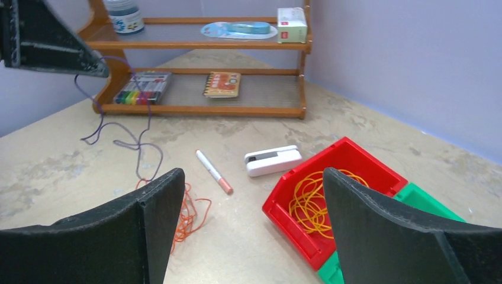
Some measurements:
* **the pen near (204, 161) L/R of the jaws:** left
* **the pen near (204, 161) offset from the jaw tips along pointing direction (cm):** 21
